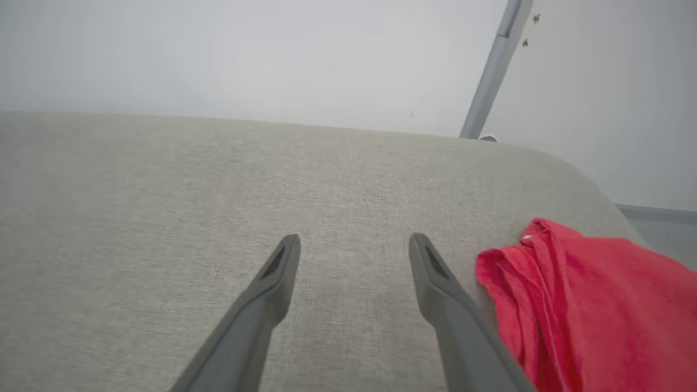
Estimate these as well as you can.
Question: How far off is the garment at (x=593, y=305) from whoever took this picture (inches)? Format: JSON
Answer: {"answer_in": 5.9}

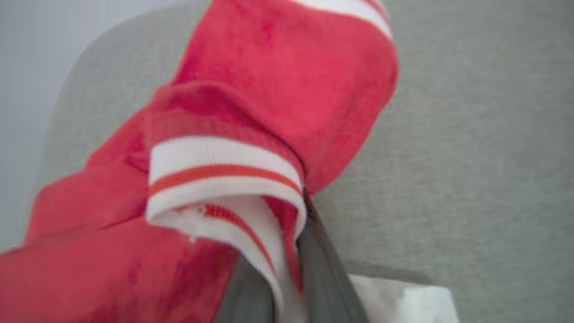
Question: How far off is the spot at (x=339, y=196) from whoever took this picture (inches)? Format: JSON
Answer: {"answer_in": 5.8}

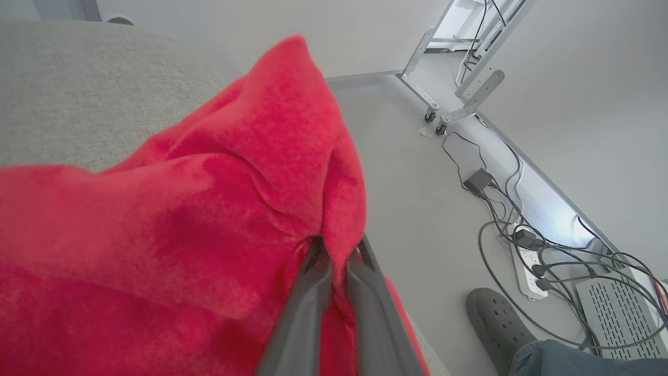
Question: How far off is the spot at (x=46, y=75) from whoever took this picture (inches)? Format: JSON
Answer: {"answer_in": 8.0}

